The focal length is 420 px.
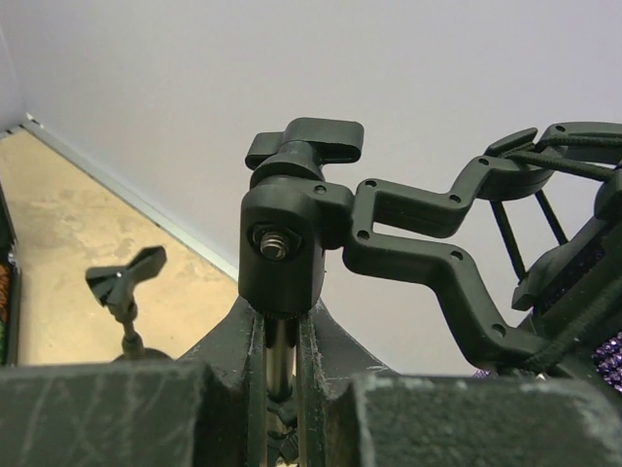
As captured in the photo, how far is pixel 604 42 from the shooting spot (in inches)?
13.76

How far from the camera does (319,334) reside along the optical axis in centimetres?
9.7

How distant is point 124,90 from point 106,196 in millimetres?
223

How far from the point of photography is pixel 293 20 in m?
0.47

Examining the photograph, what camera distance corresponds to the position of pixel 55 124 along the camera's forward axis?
879mm

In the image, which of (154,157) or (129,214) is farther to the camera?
(129,214)

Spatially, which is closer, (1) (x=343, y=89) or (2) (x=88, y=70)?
(1) (x=343, y=89)

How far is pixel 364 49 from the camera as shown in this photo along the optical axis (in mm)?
450

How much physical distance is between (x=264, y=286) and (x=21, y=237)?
2.573 ft

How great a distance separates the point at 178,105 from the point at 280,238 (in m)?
0.61

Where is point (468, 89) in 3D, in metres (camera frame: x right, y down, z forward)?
(0.152, -0.139, 0.417)

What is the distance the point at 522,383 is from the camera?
0.04 metres

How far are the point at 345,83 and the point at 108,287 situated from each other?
13.05 inches

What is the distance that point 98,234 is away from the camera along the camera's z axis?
29.39 inches

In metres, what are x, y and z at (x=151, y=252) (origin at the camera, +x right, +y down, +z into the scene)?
(-0.161, 0.019, 0.414)

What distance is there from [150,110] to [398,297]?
493 mm

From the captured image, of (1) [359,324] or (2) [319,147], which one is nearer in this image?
(2) [319,147]

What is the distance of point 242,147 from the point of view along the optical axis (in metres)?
0.61

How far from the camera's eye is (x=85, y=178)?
82.8 centimetres

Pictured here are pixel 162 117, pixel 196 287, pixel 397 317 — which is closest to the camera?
pixel 397 317

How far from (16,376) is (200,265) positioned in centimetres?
74.7

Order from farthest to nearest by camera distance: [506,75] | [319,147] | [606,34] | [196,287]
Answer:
[196,287] > [506,75] > [606,34] > [319,147]

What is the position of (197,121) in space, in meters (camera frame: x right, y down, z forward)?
(-0.173, -0.171, 0.635)
